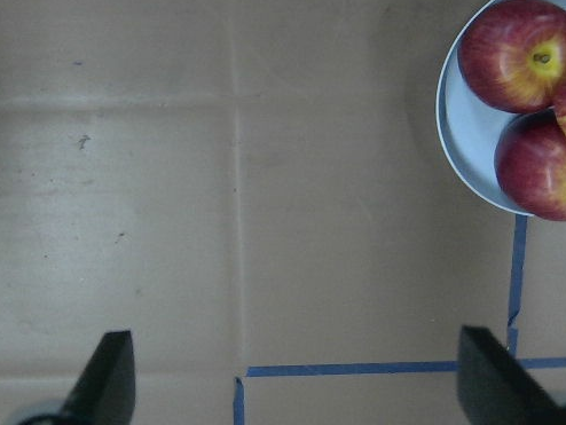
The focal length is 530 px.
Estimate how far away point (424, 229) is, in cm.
43.7
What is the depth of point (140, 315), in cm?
45.1
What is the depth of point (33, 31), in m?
0.40
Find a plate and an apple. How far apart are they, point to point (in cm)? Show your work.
Plate: pixel (471, 126), depth ≈ 41.1 cm
Apple: pixel (524, 41), depth ≈ 33.6 cm
Difference across the image ≈ 5.0 cm
Depth difference = 41.1 - 33.6 = 7.5 cm
Straight-line distance = sqrt(difference across the image^2 + depth difference^2) = sqrt(5.0^2 + 7.5^2) = 9.0 cm
